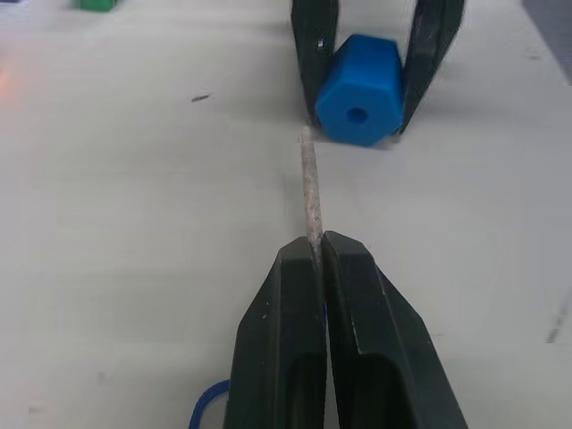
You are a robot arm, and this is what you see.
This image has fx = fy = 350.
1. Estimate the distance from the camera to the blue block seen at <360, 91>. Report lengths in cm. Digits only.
11.8
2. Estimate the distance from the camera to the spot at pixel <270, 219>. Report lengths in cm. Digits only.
12.2
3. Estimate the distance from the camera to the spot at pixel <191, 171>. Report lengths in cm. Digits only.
13.6
